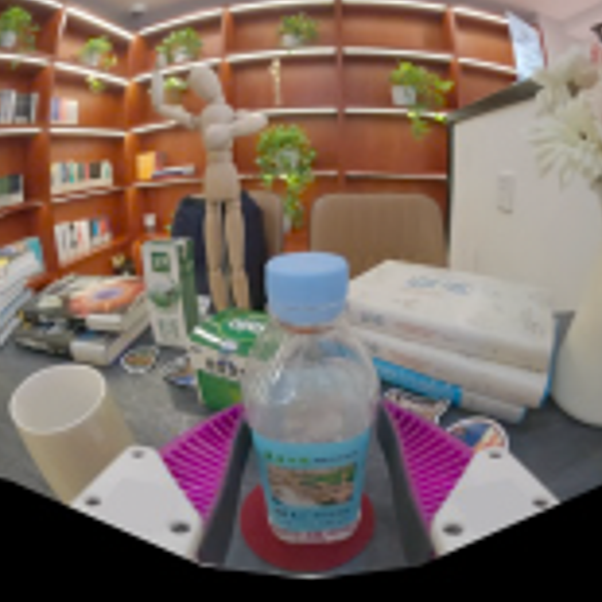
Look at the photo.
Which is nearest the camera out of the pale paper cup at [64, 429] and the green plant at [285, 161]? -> the pale paper cup
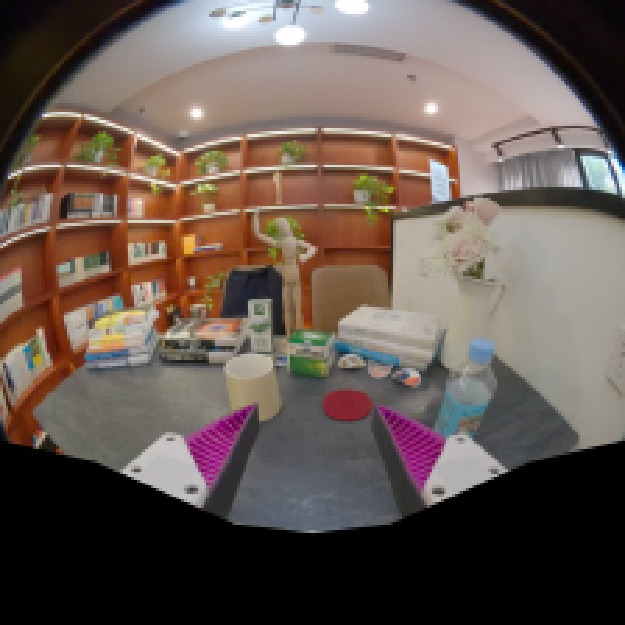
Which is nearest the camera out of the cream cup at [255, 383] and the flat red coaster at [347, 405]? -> the cream cup
